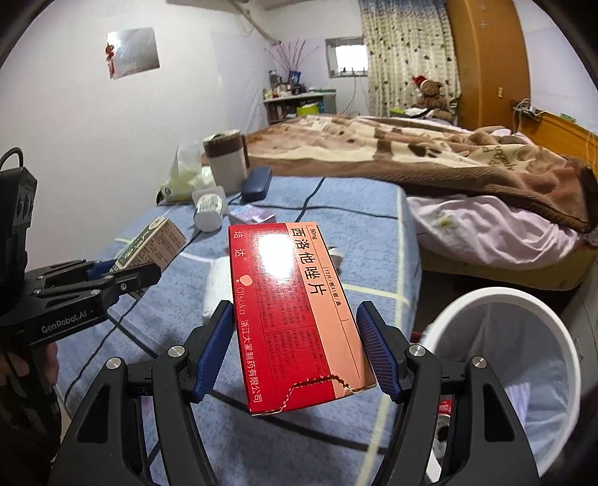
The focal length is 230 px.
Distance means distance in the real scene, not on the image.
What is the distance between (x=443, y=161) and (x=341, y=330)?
0.837 metres

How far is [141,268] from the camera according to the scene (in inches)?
5.74

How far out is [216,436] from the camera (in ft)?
0.432

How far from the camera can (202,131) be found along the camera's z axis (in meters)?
1.588

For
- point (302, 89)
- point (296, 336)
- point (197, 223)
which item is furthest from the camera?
point (302, 89)

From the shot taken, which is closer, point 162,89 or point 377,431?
point 377,431

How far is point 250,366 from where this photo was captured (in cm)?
8.9

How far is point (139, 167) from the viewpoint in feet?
3.893

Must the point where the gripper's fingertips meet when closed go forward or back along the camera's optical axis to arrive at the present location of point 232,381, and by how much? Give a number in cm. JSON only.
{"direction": "forward", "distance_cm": 4.5}

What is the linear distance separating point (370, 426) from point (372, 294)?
13.5 cm

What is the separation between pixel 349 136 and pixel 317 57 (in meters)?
1.994

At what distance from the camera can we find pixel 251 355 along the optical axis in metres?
0.092

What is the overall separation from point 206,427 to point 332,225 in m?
0.301

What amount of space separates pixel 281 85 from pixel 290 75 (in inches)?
7.68

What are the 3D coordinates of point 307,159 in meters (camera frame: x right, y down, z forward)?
(0.050, -0.304, 0.757)

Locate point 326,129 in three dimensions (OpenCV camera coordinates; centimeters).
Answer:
(17.9, -64.9, 113.4)

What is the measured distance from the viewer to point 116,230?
112.5 centimetres

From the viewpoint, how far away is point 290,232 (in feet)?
0.472

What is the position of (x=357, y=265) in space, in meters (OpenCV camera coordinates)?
(0.076, 0.021, 0.267)

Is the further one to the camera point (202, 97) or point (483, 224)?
point (202, 97)

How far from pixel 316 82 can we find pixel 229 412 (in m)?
2.982

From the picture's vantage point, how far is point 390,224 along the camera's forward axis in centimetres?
32.2

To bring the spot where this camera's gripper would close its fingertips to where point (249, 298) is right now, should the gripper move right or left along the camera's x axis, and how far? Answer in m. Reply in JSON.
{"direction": "left", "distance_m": 0.023}

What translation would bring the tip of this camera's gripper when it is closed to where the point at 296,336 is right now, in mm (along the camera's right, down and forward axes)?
(0, 4, -29)

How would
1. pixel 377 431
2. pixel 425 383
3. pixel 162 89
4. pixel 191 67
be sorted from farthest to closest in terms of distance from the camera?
1. pixel 191 67
2. pixel 162 89
3. pixel 377 431
4. pixel 425 383

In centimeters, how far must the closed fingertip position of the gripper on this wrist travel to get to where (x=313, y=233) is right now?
5.0

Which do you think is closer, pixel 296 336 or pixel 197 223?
pixel 296 336
